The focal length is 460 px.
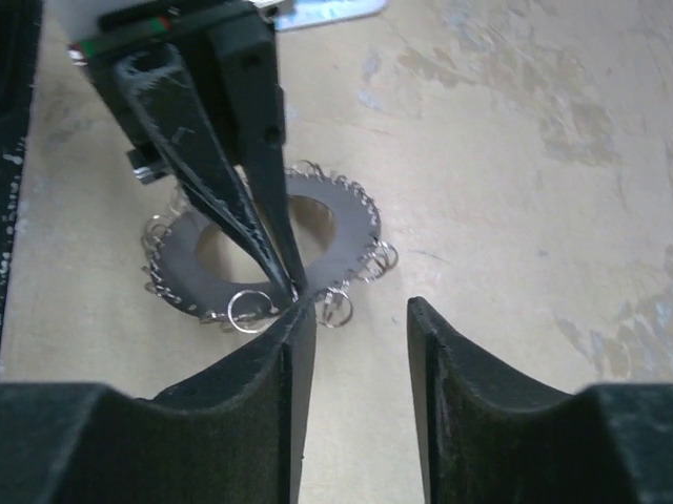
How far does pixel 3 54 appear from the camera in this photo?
340mm

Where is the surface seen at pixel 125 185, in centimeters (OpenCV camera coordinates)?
(-14.4, -4.6, 32.3)

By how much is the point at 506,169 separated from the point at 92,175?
0.315 meters

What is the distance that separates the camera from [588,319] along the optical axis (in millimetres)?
333

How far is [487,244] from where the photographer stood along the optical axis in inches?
13.62

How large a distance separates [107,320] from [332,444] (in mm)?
156

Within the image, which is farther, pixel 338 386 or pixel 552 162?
pixel 552 162

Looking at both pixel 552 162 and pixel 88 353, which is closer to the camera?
pixel 88 353

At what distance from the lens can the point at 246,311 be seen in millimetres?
227

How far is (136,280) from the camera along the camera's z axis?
29.7 centimetres

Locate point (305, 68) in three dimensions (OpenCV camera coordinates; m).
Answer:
(-0.025, -0.154, 0.387)

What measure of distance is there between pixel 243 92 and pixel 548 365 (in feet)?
0.893

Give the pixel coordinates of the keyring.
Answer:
(355, 223)

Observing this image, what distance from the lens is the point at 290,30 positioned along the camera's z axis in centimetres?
40.2

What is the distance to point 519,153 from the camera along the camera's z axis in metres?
0.387

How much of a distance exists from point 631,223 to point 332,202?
0.279m

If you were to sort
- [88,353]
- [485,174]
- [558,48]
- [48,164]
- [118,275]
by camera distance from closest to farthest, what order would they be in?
1. [88,353]
2. [118,275]
3. [48,164]
4. [485,174]
5. [558,48]

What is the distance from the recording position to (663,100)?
44.4 centimetres
